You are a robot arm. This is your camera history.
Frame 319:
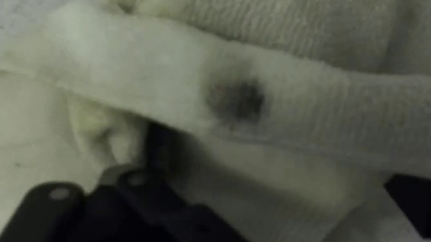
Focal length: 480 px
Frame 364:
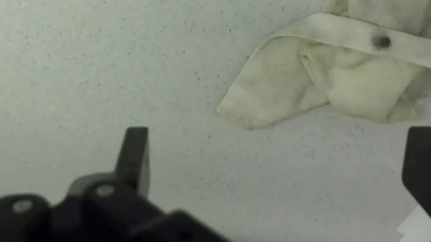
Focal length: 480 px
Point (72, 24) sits 47 cm from the camera.
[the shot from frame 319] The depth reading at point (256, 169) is 15 cm.
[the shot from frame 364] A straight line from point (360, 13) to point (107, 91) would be 27 cm long.
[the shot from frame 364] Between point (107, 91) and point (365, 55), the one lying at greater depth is point (107, 91).
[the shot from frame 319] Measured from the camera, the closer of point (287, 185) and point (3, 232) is point (3, 232).
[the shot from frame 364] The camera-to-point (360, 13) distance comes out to 43 cm.
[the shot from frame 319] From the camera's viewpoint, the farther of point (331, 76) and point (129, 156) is point (129, 156).
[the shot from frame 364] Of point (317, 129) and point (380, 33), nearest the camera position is point (380, 33).
